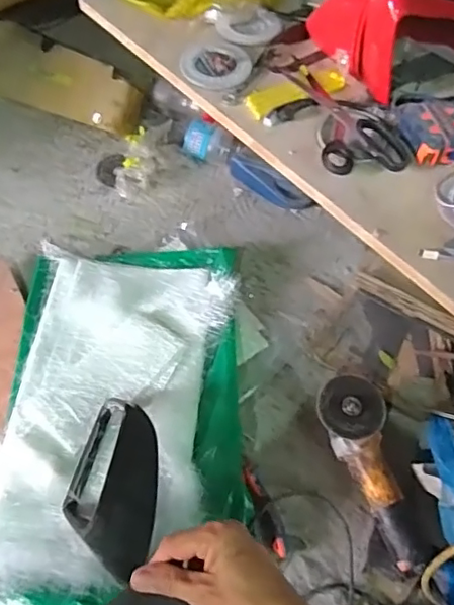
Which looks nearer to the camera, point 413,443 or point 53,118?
point 413,443

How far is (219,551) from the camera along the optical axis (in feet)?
1.364

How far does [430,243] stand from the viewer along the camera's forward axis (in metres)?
0.670

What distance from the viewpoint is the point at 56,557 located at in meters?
0.809

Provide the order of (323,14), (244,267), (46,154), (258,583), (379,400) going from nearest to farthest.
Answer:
(258,583), (323,14), (379,400), (244,267), (46,154)

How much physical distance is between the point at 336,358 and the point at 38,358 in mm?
507

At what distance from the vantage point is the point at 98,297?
1013 mm

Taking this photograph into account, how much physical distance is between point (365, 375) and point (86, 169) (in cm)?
71.7

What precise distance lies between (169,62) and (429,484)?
2.327 ft

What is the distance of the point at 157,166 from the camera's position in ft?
3.998

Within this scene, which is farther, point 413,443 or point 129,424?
point 413,443

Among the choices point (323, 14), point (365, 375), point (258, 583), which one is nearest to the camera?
point (258, 583)

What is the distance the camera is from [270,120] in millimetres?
748

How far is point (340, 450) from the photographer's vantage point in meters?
0.887

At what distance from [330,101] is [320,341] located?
421 millimetres

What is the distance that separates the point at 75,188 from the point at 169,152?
0.699 ft

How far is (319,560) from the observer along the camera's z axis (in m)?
0.849

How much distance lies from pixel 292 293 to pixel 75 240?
44.2 centimetres

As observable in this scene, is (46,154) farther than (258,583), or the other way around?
(46,154)

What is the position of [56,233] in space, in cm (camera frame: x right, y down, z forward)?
(-33.8, -13.7, 113.8)

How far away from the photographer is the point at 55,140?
49.41 inches

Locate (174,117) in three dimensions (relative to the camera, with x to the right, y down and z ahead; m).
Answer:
(-0.119, -0.419, 1.302)

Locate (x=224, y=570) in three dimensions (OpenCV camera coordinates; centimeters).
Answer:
(-0.1, 19.0, 41.0)
